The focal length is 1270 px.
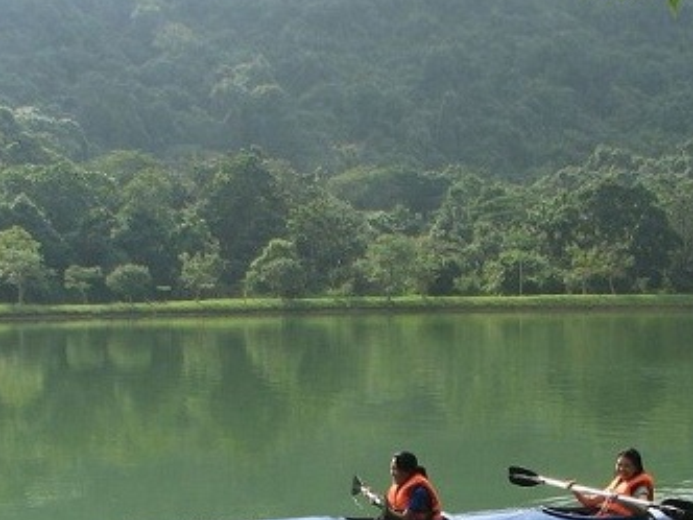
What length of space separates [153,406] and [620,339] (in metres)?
14.8

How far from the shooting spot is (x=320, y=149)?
78731 mm

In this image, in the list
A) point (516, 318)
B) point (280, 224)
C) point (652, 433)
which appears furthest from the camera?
point (280, 224)

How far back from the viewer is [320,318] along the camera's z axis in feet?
136

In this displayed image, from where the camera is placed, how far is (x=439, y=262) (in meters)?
45.8

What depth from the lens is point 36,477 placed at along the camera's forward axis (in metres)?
13.2

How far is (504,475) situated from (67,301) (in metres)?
33.6

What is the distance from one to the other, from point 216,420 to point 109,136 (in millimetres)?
61984

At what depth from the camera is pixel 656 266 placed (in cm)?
4551

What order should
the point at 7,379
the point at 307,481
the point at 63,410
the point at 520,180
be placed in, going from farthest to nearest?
1. the point at 520,180
2. the point at 7,379
3. the point at 63,410
4. the point at 307,481

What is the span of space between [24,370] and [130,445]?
393 inches

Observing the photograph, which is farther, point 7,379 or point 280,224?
point 280,224

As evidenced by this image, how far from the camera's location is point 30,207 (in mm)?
45891

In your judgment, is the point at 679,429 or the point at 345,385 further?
the point at 345,385

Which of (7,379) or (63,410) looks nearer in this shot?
(63,410)

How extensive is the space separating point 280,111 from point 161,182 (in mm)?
30185

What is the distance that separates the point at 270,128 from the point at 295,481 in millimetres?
67604

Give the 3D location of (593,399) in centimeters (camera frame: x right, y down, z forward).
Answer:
(360, 204, 1825)

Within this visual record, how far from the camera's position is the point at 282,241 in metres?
46.1

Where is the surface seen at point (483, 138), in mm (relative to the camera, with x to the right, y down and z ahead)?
(8573, -7611, 79645)

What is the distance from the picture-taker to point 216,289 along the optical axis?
47.0 meters

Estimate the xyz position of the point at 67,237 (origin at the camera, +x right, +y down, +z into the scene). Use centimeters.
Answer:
(-979, -78, 4669)

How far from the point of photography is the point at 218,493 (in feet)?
39.4
